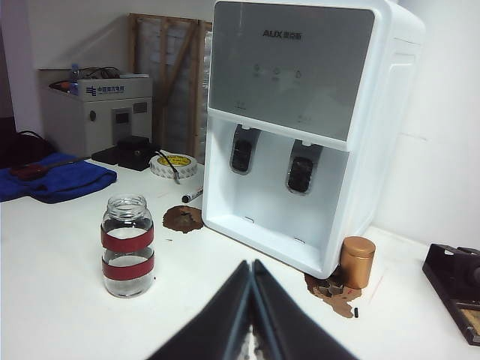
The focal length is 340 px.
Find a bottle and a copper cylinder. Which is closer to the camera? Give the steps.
Bottle: at (127, 223), depth: about 41.0 cm
Copper cylinder: at (357, 249), depth: about 49.8 cm
Compare the depths: 41.0 < 49.8
Answer: bottle
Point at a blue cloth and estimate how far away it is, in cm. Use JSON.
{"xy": [67, 181], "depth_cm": 68.6}
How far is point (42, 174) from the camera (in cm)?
71.7
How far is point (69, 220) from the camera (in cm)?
60.5
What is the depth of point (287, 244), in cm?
57.0
